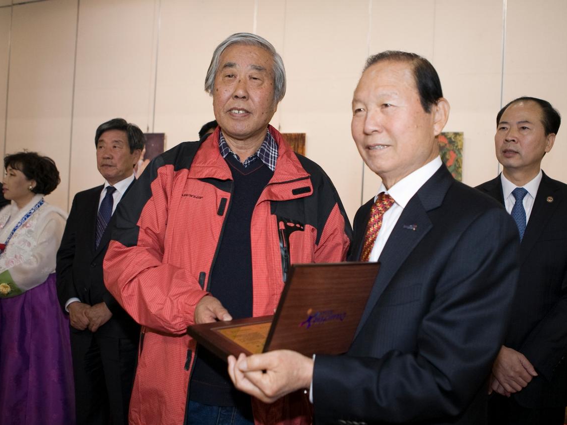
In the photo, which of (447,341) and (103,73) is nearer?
(447,341)

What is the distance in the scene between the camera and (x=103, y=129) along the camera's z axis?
3.60 m

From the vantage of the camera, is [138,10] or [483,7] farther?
[138,10]

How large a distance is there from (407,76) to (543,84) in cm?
402

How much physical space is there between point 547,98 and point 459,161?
956mm

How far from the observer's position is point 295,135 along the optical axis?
5456mm

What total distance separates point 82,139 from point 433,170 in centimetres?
597

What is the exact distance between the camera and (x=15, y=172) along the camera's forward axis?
3.66 meters

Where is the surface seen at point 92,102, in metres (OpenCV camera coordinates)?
(-2.52, -1.45, 6.39)

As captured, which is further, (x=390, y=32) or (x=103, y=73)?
(x=103, y=73)

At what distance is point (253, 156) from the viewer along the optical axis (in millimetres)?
1939

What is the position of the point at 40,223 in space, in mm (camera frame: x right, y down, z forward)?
(-1781, 84, 3550)

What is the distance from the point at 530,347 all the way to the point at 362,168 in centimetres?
313

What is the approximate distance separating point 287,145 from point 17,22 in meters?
6.49

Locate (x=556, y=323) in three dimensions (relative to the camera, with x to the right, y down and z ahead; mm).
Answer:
(1269, 517, 2285)

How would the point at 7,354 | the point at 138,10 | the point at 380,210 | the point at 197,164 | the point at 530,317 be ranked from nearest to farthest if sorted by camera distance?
the point at 380,210 → the point at 197,164 → the point at 530,317 → the point at 7,354 → the point at 138,10

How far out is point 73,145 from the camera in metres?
6.45

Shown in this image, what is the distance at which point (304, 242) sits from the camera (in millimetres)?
1760

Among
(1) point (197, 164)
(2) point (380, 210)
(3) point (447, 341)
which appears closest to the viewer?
(3) point (447, 341)

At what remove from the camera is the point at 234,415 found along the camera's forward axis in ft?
5.40

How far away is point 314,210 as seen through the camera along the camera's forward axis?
5.95ft

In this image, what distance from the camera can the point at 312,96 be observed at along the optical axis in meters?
5.42

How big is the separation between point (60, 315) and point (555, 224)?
3184 mm
